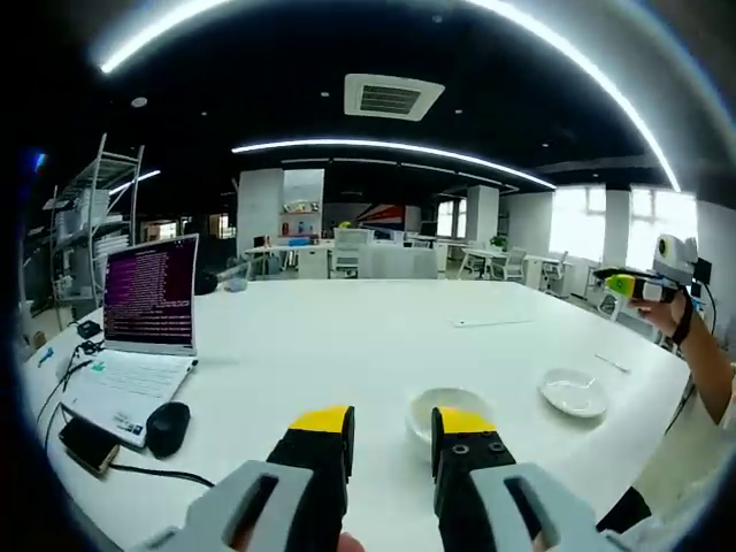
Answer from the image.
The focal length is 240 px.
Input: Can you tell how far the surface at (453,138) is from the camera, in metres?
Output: 3.07 meters.
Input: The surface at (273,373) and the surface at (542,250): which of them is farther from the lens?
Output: The surface at (542,250).
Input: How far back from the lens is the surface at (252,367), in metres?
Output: 0.39 meters.
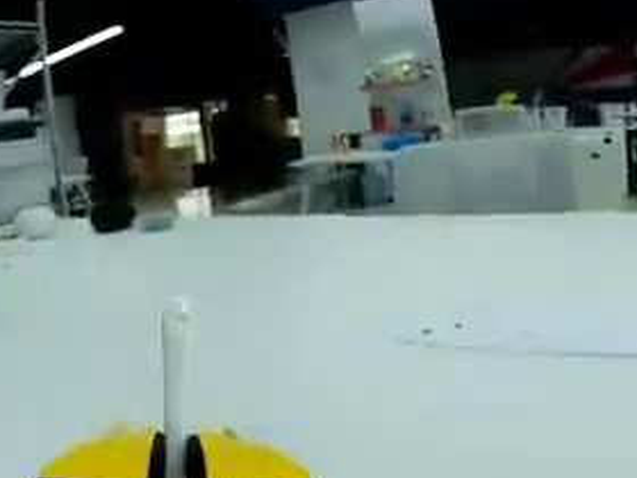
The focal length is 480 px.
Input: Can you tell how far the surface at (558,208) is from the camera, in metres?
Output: 0.98 meters.
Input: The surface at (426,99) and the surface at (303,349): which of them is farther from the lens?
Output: The surface at (426,99).
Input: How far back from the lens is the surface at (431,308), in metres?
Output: 0.53 meters.
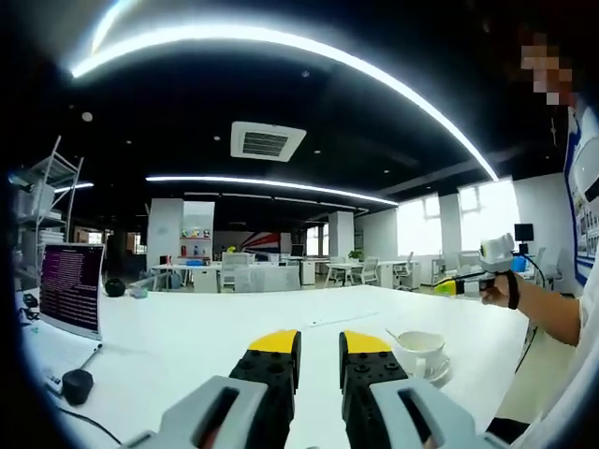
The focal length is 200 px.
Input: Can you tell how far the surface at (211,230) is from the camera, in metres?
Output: 3.69 meters.
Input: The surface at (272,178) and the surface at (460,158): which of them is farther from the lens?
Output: The surface at (272,178).
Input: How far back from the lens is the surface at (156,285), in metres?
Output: 2.61 meters.
